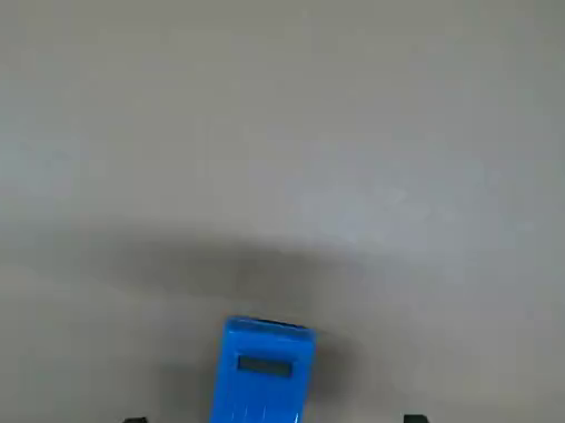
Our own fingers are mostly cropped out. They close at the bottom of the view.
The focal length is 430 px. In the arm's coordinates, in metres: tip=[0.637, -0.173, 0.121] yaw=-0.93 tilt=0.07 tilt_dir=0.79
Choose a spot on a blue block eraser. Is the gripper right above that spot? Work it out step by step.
Blue block eraser: pixel (266, 355)
Spot straight below the gripper: (290, 360)
Offset right in the image ≈ -0.014 m
Offset up in the image ≈ 0.003 m
Image right, in the arm's axes = (cos(yaw), sin(yaw)) = (cos(-0.93), sin(-0.93)) = (0.598, -0.802)
Image up, in the arm's axes = (-sin(yaw), cos(yaw)) = (0.802, 0.598)
Move = offset right * image right + offset up * image up = -0.014 * (0.598, -0.802) + 0.003 * (0.802, 0.598) = (-0.006, 0.013) m
Target = tip + move = (0.637, -0.173) + (-0.006, 0.013) = (0.631, -0.160) m
Distance to move = sqrt((-0.006)^2 + 0.013^2) = 0.014 m
Lined up (within 0.02 m)? 0.014 < 0.02, so yes
